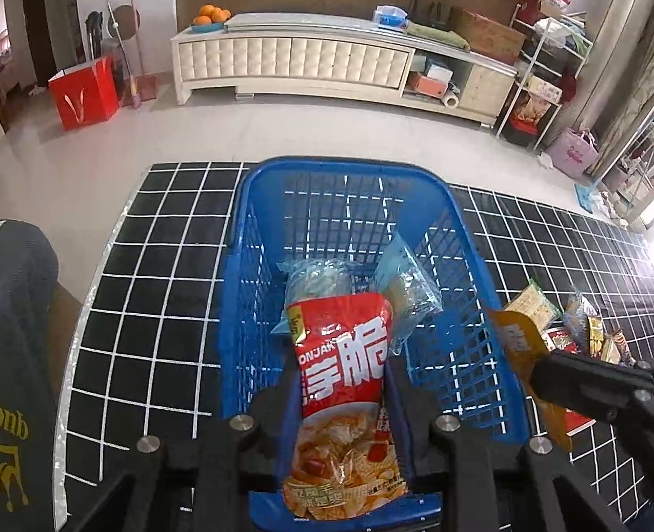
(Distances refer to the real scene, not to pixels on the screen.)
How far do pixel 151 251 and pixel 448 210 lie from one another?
1.018 feet

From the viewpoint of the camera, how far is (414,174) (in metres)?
0.249

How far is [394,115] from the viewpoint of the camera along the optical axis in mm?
1371

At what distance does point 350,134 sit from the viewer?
122.5 cm

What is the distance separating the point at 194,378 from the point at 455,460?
0.248 metres

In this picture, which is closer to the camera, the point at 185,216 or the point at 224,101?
the point at 185,216

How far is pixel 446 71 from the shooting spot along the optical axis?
1.217m

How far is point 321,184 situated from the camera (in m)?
0.253

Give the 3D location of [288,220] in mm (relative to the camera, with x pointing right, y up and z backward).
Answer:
(-35, 41, -277)

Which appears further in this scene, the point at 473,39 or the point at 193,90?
the point at 193,90

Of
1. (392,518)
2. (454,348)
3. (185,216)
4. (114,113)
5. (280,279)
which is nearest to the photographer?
(392,518)

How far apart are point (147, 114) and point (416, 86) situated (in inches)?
51.89

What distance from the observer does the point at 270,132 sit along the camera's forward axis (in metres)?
1.184

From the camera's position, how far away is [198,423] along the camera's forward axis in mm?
227

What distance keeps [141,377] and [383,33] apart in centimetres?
145.0

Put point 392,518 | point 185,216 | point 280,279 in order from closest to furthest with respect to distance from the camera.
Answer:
point 392,518 → point 280,279 → point 185,216

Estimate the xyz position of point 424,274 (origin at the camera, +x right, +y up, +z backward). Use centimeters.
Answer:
(8.1, -0.7, -25.3)

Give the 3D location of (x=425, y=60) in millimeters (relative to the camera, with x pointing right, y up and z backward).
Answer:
(453, 984, -1209)

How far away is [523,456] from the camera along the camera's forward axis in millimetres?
56

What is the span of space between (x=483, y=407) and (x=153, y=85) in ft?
6.423

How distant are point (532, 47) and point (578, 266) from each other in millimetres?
1386

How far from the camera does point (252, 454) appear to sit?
0.066 meters
